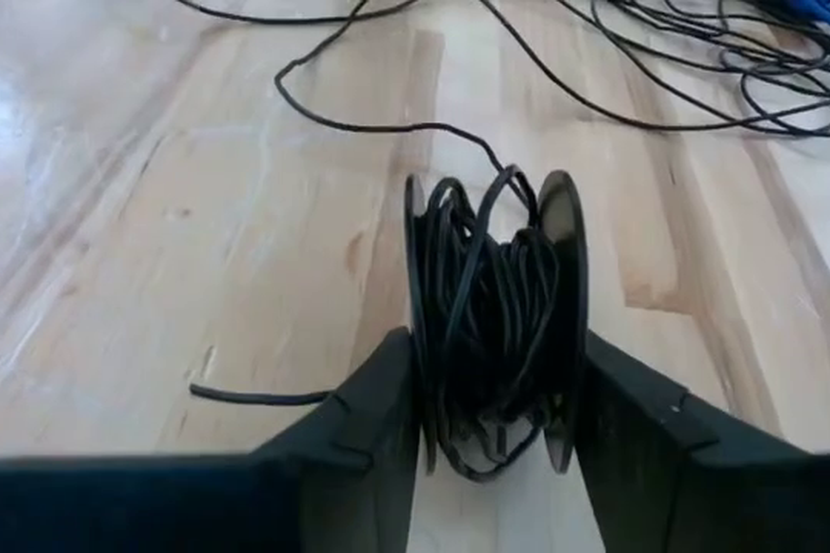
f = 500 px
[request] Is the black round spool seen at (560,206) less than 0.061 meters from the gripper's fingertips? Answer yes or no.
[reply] Yes
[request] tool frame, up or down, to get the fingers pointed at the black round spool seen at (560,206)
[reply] Up
